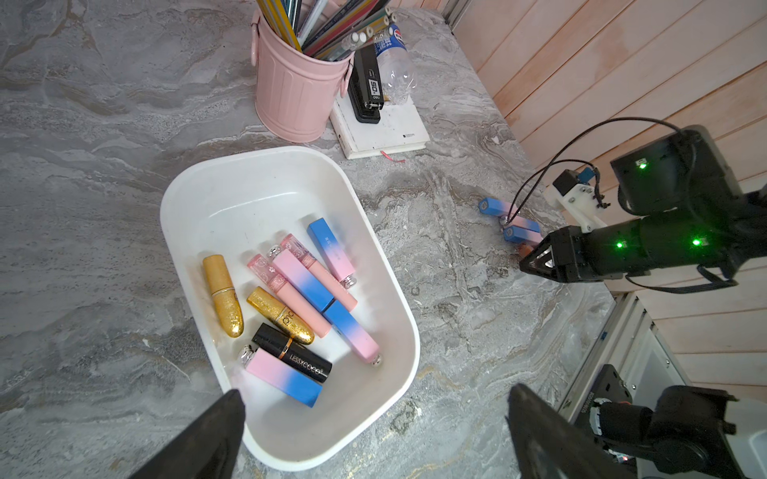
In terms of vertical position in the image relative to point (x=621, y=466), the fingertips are further up.
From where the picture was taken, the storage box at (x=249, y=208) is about 11.5 in away.
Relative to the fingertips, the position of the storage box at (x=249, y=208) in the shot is higher.
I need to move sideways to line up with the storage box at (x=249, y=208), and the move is 5.5 in left.
